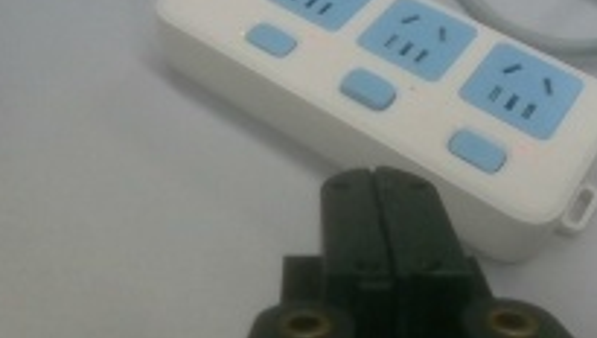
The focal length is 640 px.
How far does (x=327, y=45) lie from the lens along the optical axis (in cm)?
23.1

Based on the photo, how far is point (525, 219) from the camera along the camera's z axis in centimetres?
19.1

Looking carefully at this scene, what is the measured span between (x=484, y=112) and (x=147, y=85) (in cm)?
13.3

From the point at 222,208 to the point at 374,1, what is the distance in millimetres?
98

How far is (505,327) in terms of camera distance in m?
0.072

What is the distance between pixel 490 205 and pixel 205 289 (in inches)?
3.75

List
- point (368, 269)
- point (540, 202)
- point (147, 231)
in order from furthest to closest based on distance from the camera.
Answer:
1. point (147, 231)
2. point (540, 202)
3. point (368, 269)

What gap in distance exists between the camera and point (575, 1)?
11.37 inches

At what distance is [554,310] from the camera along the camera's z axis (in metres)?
0.204

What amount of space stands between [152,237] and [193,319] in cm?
3.4

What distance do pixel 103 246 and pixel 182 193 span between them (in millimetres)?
32

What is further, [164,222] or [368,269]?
[164,222]

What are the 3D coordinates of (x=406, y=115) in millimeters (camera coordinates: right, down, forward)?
(36, -18, 213)

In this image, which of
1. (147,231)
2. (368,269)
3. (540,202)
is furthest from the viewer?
(147,231)

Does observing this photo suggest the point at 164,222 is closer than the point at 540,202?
No

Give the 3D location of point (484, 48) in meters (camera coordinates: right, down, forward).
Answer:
(0.068, -0.044, 0.230)

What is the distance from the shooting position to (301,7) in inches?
9.52

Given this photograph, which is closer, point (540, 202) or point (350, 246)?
point (350, 246)

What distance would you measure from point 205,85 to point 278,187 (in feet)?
0.179

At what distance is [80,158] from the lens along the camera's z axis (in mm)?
237

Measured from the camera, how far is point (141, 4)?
0.285 meters

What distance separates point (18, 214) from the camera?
224mm

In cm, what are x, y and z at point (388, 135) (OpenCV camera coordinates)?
(3.0, -1.1, 20.8)
